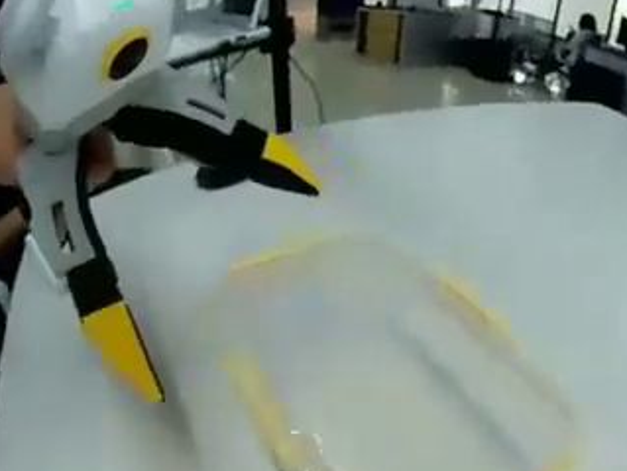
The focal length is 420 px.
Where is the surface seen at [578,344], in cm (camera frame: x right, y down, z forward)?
(18.3, 7.2, 24.0)

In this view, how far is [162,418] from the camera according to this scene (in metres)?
0.230

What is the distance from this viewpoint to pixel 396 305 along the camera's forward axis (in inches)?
11.46

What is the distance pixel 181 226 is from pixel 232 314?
6.07 inches

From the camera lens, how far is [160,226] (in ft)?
1.382

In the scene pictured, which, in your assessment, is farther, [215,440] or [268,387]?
[268,387]

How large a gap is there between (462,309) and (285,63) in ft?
2.203

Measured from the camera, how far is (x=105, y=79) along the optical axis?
0.532 feet

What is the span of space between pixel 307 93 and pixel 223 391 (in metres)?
3.623

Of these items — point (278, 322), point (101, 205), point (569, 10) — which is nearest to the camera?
point (278, 322)

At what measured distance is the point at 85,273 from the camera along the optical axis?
0.167 meters

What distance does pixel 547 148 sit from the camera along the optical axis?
0.552 m

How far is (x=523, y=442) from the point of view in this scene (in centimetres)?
18.7

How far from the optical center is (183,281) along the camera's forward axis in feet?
1.112

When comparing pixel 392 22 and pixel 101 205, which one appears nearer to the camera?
pixel 101 205

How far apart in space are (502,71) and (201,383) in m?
4.862

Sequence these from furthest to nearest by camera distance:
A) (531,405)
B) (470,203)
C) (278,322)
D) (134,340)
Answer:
(470,203) → (278,322) → (531,405) → (134,340)

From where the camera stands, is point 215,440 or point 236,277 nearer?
point 215,440

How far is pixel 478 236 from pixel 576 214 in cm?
13.8

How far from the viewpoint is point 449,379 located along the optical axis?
231 millimetres

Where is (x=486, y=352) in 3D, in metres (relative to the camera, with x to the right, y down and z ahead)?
(0.111, 0.075, 0.245)

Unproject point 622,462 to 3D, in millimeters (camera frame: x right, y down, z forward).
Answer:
(171, 125, 161)

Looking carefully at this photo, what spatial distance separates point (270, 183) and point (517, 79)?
4.852 m
